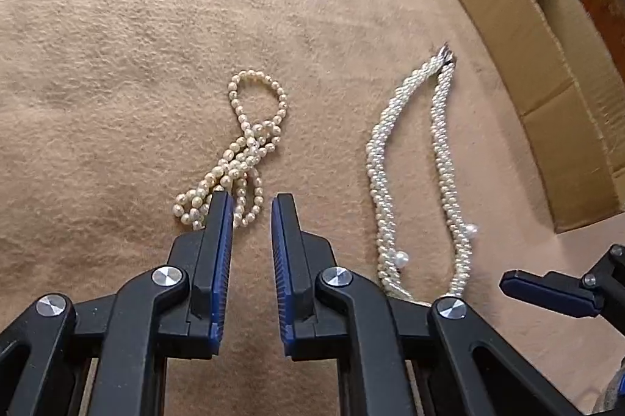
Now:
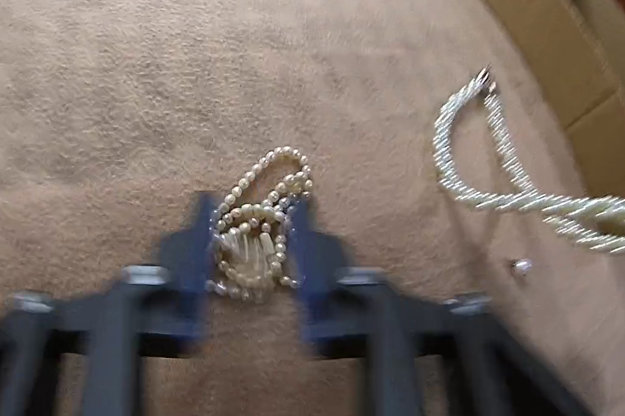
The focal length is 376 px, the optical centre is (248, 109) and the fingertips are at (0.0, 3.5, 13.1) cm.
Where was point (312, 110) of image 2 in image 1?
[284, 63]
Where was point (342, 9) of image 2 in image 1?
out of view
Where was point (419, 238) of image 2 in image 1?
[374, 189]
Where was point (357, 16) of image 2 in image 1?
out of view
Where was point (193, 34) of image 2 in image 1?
out of view
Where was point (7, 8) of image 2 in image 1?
out of view
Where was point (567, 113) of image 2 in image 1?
[524, 101]
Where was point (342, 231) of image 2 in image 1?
[304, 173]
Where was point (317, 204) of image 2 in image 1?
[283, 146]
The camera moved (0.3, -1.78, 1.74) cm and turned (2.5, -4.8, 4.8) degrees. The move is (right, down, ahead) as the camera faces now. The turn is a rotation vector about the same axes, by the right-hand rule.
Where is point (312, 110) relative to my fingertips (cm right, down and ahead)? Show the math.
Same point in image 1: (284, 63)
Lens distortion: small
Corrected for the turn = (284, 63) rotated by (-2.5, 4.8, -4.8) degrees = (313, 75)
Disparity in y = 75 - 110 = -35 px
Pixels from centre = 75 - 109 = -34 px
Depth = (focal length * move down - pixels from centre * move ahead) / disparity = (376 * (-1.78) - (-34) * 1.74) / (-35) = (-669.28 - (-59.16)) / (-35) = -610.12 / (-35) = 17.4 cm
Right of the camera = (x - centre x) * depth / focal length = (312 - 248) * 17.4 / 376 = 3.0 cm
Down from the camera = (y - centre y) * depth / focal length = (110 - 109) * 17.4 / 376 = 0.0 cm
Offset = (right, down, depth) - fingertips = (3.0, 0.0, 17.4) - (0.0, 3.5, 13.1) = (3.0, -3.5, 4.3) cm
Would the fingertips close on that exact spot? no
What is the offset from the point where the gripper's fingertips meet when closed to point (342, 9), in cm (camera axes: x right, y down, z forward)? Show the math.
Same point in image 1: out of view, so can't triangulate
Estimated depth: about 21.5 cm
Right of the camera: about 5.6 cm
Down from the camera: about -6.0 cm
Offset = (right, down, depth) - fingertips = (5.6, -6.0, 21.5) - (0.0, 3.5, 13.1) = (5.6, -9.5, 8.4) cm
Would the fingertips close on that exact spot? no
